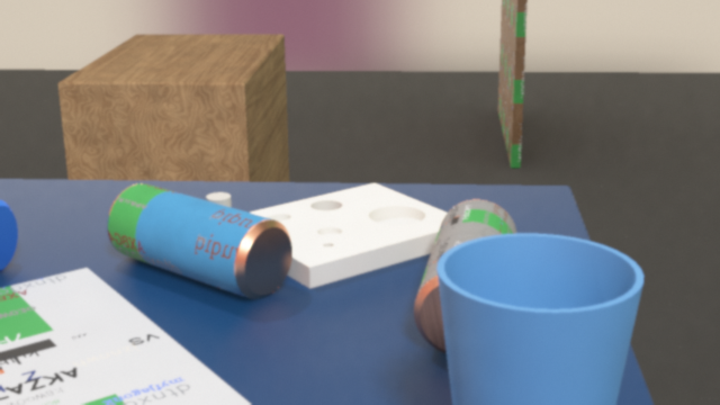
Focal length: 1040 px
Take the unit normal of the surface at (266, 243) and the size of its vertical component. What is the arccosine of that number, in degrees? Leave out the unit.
90

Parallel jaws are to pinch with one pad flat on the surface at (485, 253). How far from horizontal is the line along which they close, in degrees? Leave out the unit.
7

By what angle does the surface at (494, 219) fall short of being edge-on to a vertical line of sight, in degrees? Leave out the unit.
62

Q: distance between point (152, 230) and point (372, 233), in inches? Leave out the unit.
6

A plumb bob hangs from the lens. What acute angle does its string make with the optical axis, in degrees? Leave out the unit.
71

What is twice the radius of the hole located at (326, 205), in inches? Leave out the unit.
1

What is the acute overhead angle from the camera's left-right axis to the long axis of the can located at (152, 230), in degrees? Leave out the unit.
38

